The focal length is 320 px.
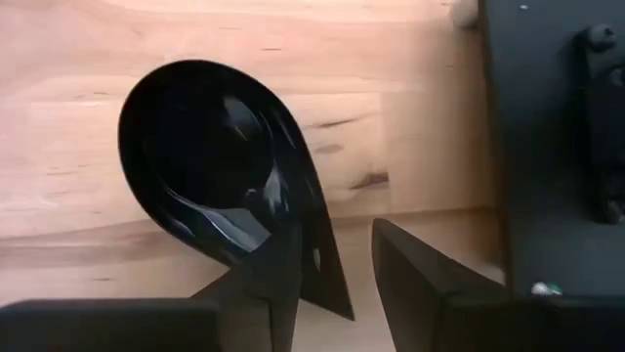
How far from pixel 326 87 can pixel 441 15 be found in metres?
0.057

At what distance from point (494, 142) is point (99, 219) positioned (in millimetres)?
131

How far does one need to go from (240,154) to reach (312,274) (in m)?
0.048

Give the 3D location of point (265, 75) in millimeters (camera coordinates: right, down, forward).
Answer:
(-16, -37, 116)

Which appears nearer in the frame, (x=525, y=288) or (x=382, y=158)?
(x=525, y=288)

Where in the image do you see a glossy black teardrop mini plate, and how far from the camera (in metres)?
(204, 147), 0.107 metres

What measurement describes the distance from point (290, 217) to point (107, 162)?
0.211 ft

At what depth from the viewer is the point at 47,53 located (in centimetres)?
10.6

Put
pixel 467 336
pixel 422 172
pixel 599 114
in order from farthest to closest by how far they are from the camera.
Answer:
pixel 422 172
pixel 599 114
pixel 467 336

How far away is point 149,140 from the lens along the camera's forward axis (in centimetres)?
10.5

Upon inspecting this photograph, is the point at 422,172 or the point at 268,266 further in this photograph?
the point at 422,172

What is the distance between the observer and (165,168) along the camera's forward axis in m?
0.105

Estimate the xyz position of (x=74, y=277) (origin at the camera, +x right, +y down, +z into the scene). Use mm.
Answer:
(-77, 32, 103)

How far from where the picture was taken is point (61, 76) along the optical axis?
0.106 m

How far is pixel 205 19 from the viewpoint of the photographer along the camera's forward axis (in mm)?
114

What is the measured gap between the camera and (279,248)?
3.10 inches

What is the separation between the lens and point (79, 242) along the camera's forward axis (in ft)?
0.341

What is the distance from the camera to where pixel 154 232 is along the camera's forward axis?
106mm
